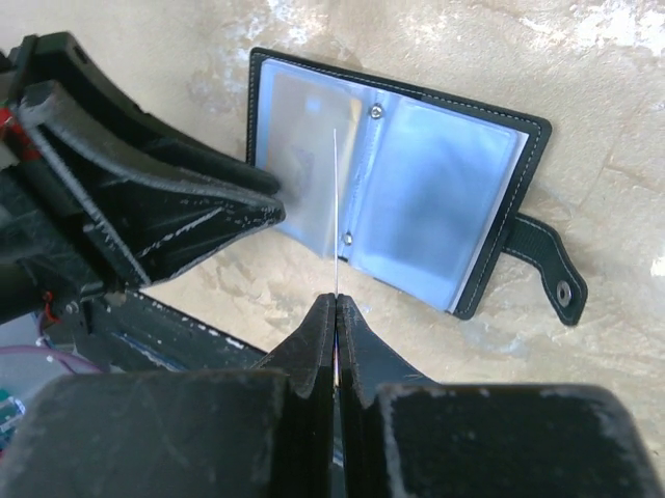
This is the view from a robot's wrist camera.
<question>Which is closer: the spot at pixel (441, 138), the spot at pixel (401, 272)?
A) the spot at pixel (401, 272)
B) the spot at pixel (441, 138)</question>
<answer>B</answer>
<question>What is the Euclidean distance between the spot at pixel (401, 272) and the spot at pixel (441, 138)?
A) 127 mm
B) 72 mm</question>
<answer>B</answer>
<question>Does the spot at pixel (531, 138) lie farther from the camera than the spot at pixel (18, 377)?
A) No
B) Yes</question>
<answer>A</answer>
<question>What distance is the spot at pixel (515, 217) from the camera at?
A) 183 mm
B) 324 mm
C) 104 mm</question>
<answer>A</answer>
<question>What's the camera's distance to the spot at pixel (575, 246)?
A) 29 mm
B) 98 mm
C) 180 mm
D) 54 mm</question>
<answer>C</answer>
<question>Report the depth value at the spot at pixel (374, 20).
A) 190 mm
B) 102 mm</question>
<answer>A</answer>
